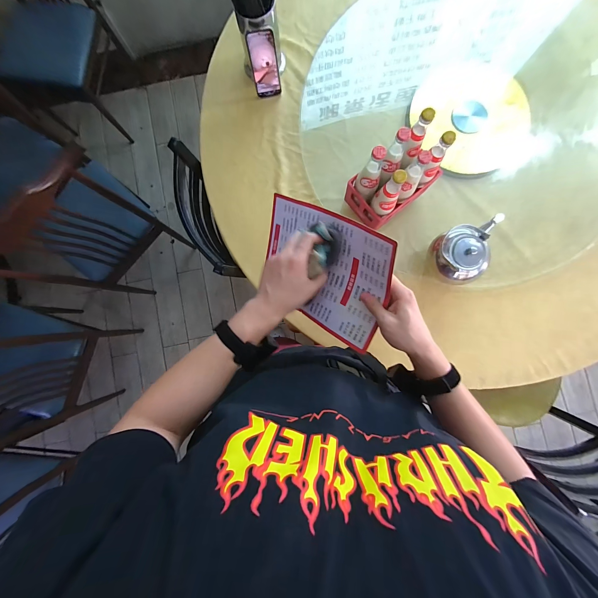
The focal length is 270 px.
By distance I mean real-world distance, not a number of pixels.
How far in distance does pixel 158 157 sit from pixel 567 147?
1.876m

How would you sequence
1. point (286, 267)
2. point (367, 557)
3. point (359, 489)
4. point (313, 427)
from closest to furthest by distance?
point (367, 557), point (359, 489), point (313, 427), point (286, 267)

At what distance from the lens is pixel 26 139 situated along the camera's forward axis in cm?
102.5

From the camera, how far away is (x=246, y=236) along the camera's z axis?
0.797 m

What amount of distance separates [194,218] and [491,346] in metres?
0.945

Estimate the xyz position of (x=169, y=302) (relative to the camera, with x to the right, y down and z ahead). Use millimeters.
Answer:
(-755, 23, 1556)

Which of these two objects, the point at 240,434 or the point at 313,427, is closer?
the point at 240,434

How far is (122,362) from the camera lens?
1.517m

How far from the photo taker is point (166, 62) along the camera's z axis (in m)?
1.584

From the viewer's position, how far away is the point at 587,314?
2.452ft

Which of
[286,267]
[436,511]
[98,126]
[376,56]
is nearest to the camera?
[436,511]

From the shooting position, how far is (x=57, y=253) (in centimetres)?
113.2

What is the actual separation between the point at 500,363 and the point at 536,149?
60.6cm

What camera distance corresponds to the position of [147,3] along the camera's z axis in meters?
1.387

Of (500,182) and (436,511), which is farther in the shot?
(500,182)

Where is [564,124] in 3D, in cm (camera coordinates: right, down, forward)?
(75.3, -49.5, 75.8)

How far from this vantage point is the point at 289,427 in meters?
0.277

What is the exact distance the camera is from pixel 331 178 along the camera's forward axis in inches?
31.59

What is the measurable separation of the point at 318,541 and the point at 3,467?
6.015 ft

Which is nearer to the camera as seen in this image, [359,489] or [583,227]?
[359,489]

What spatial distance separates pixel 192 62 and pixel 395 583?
2257 mm

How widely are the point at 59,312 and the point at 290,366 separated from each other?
1.584 m

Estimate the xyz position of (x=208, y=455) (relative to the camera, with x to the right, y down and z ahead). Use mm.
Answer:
(-78, 134, 229)
